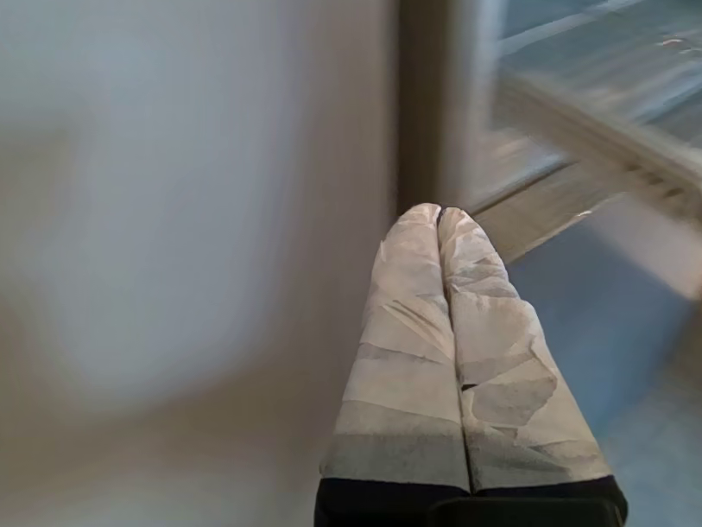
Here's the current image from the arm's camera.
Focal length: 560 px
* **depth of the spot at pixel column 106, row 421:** 17.7 in
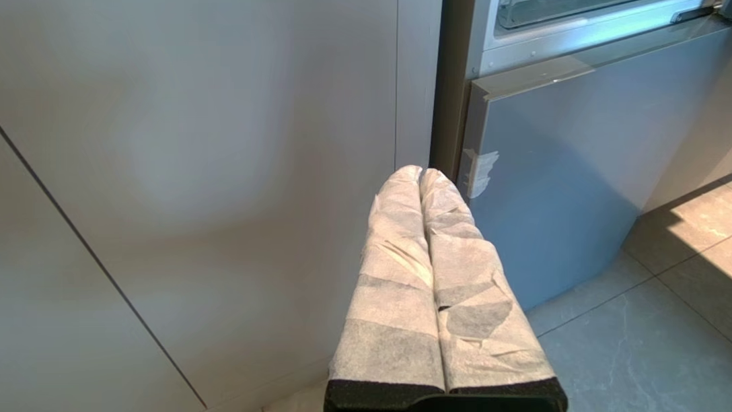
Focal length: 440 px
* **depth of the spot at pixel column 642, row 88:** 30.4 in
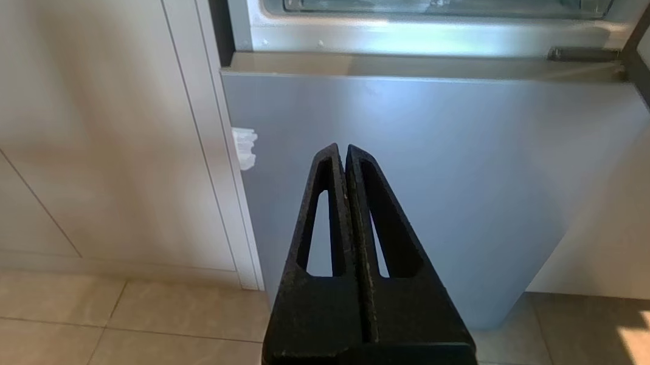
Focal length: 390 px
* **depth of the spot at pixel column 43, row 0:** 22.7 in
